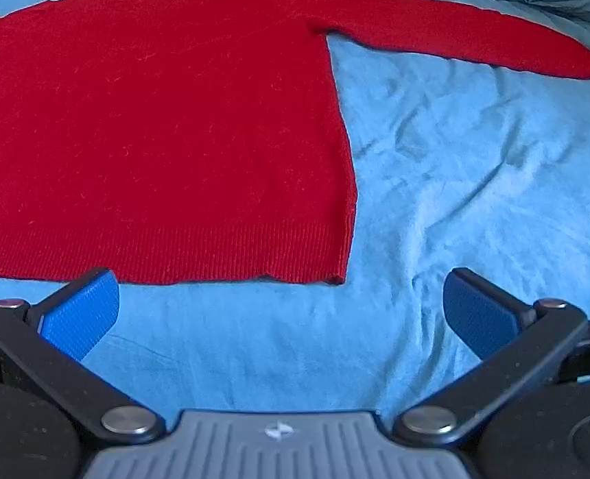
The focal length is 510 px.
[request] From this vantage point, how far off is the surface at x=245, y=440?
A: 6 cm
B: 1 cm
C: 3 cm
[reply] A
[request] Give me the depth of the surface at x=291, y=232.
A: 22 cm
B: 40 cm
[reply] B
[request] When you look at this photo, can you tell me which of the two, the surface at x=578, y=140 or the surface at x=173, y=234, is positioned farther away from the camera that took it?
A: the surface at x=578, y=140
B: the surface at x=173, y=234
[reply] A
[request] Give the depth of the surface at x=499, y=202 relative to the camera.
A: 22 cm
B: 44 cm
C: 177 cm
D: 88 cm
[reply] B
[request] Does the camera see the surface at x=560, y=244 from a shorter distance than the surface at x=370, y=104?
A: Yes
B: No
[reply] A
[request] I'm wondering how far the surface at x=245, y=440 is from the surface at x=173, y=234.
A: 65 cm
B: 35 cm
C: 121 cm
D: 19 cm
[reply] B
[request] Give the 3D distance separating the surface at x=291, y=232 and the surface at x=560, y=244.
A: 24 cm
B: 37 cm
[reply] A
